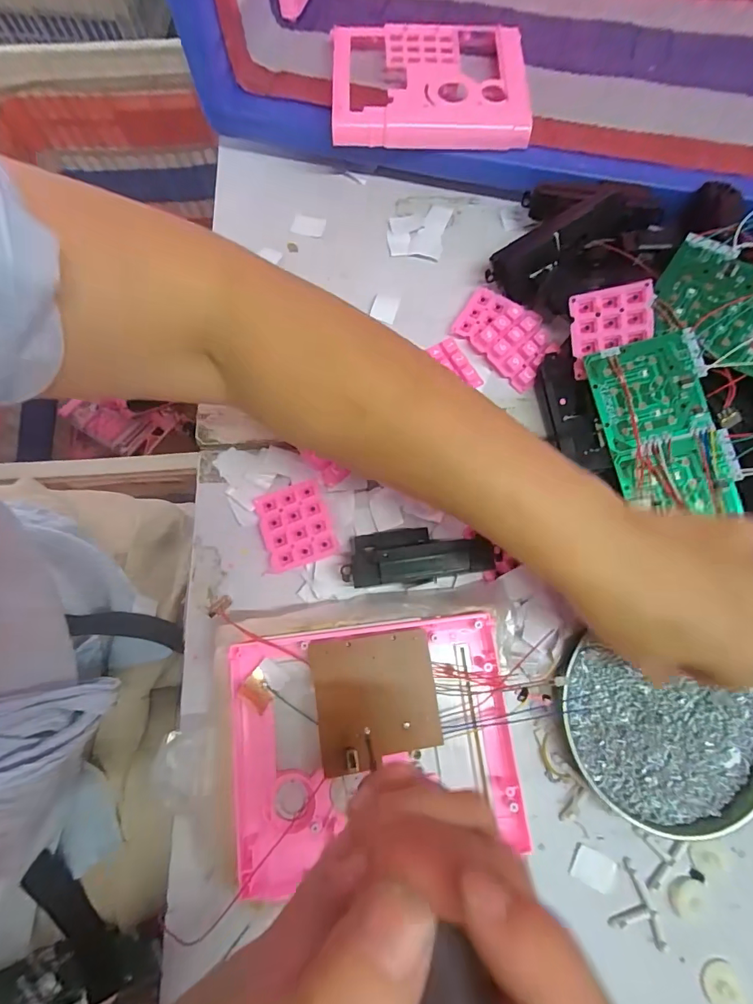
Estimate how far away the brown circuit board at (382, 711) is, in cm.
26.6
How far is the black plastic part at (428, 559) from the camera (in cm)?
30.7
